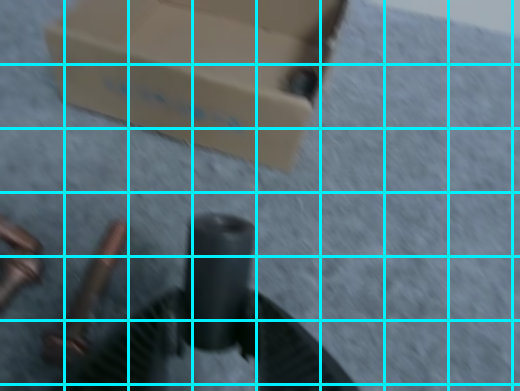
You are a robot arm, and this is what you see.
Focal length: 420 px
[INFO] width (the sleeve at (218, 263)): 2 cm
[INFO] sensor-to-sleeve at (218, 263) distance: 11 cm
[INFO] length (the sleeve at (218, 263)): 4 cm
